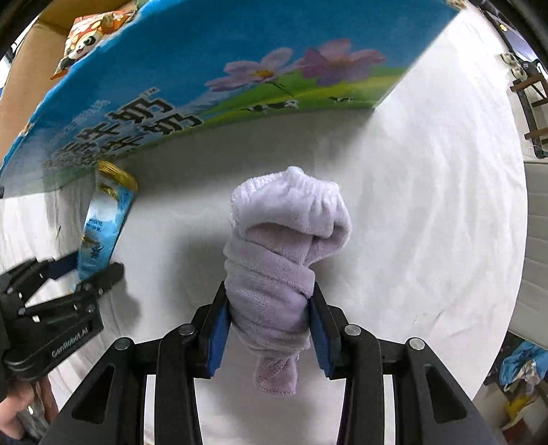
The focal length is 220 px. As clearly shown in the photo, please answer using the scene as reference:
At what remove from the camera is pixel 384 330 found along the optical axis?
14.0 centimetres

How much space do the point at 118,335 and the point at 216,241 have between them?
0.175 metres

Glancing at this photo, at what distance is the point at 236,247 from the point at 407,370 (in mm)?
87

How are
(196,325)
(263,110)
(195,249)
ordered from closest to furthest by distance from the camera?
(196,325) < (263,110) < (195,249)

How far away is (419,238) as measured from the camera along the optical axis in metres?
0.131

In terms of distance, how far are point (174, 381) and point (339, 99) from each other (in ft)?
0.524

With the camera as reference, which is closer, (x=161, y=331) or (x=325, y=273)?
(x=325, y=273)

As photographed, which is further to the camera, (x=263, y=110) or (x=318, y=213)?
(x=263, y=110)

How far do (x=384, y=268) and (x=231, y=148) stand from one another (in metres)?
0.133

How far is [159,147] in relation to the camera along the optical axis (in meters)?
0.148

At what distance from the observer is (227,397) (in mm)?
166

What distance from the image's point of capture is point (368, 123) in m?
0.129

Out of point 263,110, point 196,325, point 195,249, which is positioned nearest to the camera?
point 196,325

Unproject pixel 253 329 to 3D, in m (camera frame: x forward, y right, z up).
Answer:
(0.093, -0.009, -0.049)

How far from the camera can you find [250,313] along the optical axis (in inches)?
3.62

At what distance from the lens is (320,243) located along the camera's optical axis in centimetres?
9.7

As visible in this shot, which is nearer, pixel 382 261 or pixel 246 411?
pixel 382 261

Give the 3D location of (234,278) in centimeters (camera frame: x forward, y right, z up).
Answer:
(9.6, -1.8, -2.5)

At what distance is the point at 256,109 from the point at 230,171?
0.146 feet

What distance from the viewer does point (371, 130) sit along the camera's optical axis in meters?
0.129

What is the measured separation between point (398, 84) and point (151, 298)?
0.264 meters

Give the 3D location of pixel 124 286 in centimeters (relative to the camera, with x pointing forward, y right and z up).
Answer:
(16.5, -13.9, -5.8)

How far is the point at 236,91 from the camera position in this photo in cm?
10.2
